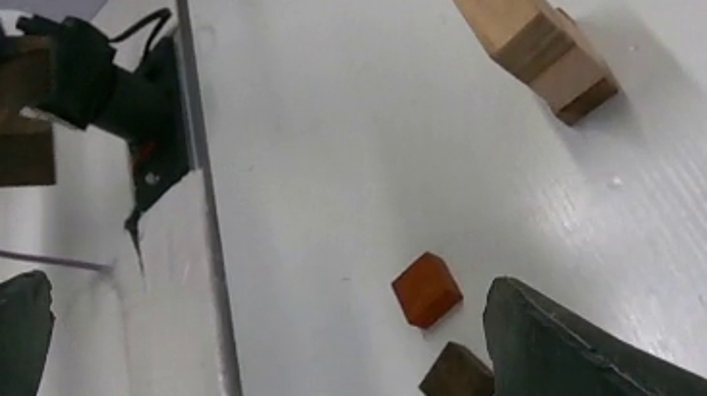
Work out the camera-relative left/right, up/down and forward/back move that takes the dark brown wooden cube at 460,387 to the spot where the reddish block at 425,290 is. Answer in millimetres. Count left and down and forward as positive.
10, -42, 38

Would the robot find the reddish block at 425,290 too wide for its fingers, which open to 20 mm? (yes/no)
Yes

